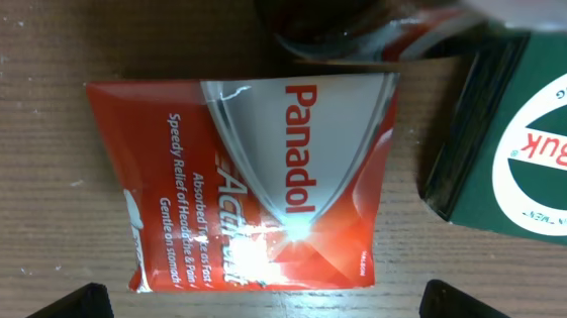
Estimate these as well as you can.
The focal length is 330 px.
Prompt: What planar move lines the claw up with the dark green Zam-Buk box located at (501, 188), no forward motion? Use cm. Return JSON. Positive means right and down.
Response: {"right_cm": 8.0, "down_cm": -2.4}

Prompt: What advance is still needed to bring the fingertips level with the dark green Zam-Buk box located at (501, 188)? Use cm. Return JSON.
Response: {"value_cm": 2.4}

